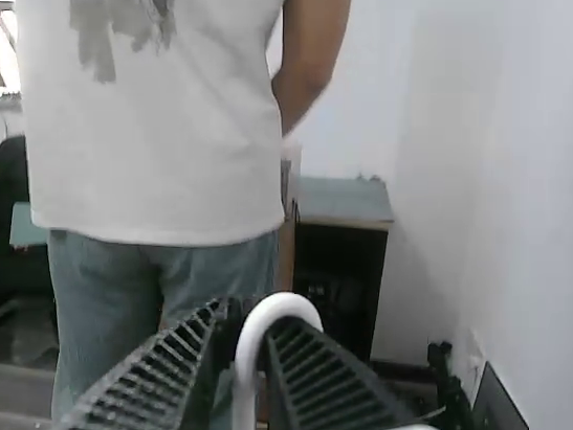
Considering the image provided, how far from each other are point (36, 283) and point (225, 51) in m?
1.132

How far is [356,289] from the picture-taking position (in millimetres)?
1454

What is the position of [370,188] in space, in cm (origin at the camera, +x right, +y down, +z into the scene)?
(26.5, -8.3, 151.1)

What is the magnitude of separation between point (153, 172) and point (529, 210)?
0.831 meters

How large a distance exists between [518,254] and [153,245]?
32.47 inches

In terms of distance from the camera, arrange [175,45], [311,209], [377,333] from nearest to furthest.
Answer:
[175,45]
[311,209]
[377,333]

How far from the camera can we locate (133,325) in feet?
2.349

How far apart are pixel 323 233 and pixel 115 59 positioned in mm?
911

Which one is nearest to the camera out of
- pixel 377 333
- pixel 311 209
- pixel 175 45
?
pixel 175 45

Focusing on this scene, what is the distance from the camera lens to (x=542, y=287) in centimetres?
97.1

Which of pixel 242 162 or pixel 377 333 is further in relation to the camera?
pixel 377 333

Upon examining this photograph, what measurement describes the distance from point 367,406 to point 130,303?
66.3 centimetres

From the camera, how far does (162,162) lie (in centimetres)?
59.8

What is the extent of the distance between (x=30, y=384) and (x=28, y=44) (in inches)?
47.96

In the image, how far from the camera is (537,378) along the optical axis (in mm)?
953

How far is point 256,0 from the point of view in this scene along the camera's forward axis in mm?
585

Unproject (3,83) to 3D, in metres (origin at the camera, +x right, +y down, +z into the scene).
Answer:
(-1.268, -0.592, 2.106)

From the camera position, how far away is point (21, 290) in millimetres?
1402

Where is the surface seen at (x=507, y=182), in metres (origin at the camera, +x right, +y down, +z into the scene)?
(0.529, -0.078, 1.160)

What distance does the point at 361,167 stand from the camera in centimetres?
153.6

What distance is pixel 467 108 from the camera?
1362mm

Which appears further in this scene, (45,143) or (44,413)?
(44,413)

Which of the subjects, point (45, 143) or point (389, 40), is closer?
point (45, 143)
